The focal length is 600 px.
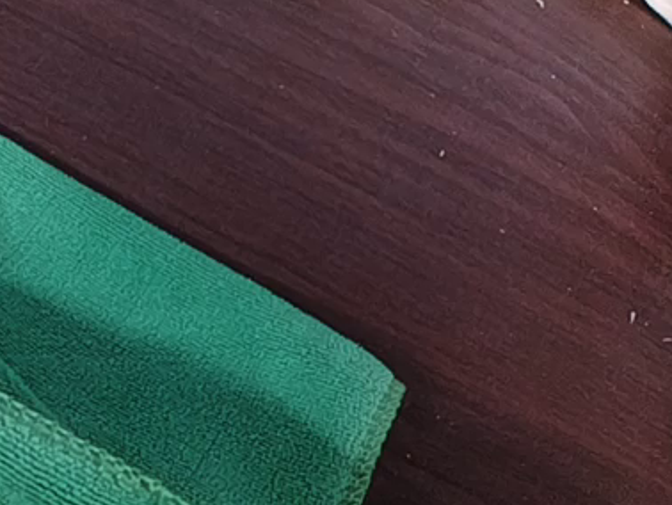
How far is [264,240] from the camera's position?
0.633 ft

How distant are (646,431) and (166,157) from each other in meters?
0.211

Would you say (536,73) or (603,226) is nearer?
(603,226)

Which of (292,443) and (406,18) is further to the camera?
(406,18)

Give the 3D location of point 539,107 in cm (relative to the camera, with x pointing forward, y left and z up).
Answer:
(26.1, -9.4, 6.6)

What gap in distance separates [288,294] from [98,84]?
10.0cm

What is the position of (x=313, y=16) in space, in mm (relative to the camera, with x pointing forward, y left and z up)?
(238, 8, 98)

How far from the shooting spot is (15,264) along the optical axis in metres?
0.163

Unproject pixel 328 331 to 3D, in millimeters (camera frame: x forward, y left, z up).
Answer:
(186, 2, -24)

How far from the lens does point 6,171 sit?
0.563 feet

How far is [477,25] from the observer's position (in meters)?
0.269

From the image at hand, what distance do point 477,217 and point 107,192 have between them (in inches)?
5.24

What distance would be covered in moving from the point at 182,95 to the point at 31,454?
131 mm

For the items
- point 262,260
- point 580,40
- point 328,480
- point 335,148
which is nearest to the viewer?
point 328,480

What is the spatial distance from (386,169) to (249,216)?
56 mm

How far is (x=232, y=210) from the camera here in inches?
7.62

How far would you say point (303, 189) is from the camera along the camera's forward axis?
0.672ft

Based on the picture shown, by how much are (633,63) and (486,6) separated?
0.100 meters

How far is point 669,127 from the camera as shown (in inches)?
11.62

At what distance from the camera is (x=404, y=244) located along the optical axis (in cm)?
21.0

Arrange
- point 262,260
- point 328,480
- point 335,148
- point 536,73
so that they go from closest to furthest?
point 328,480 < point 262,260 < point 335,148 < point 536,73

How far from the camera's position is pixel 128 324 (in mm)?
167
